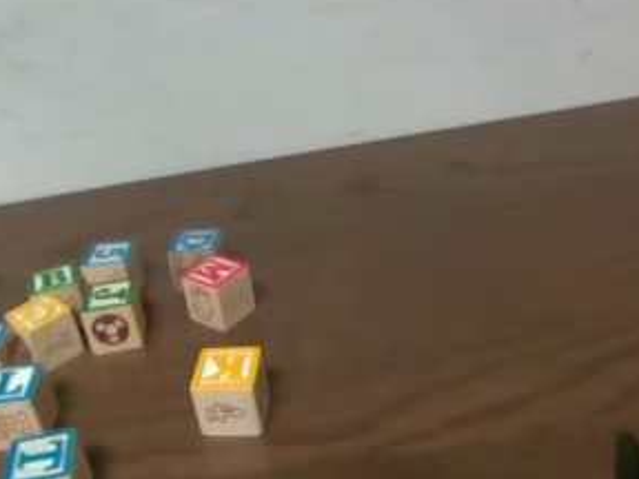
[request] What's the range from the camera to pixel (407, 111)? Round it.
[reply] Around 63 centimeters.
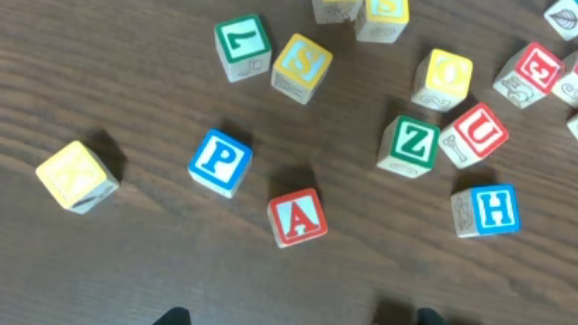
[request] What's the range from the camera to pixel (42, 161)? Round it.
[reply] Around 30 centimeters.
